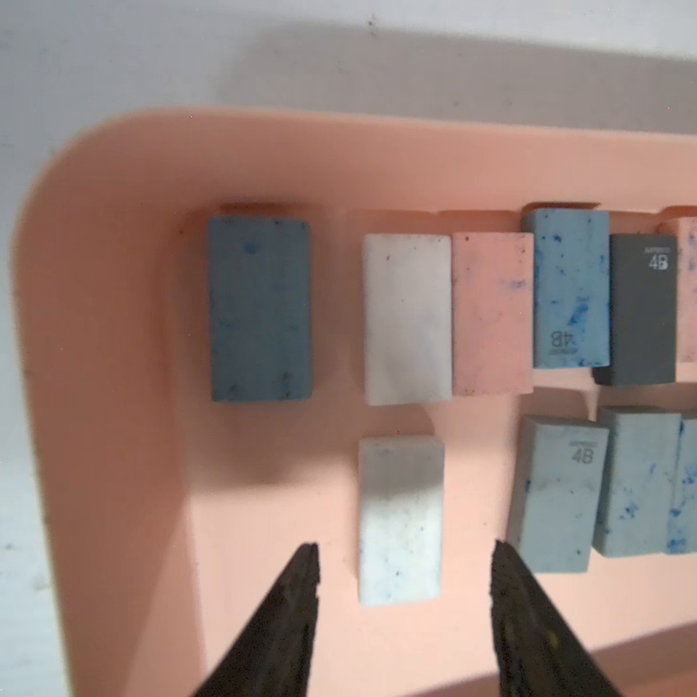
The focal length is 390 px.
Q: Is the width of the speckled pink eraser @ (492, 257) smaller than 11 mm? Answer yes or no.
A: No
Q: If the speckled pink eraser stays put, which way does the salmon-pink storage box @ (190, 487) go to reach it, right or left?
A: Right
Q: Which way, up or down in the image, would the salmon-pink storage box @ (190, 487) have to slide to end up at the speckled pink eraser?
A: Up
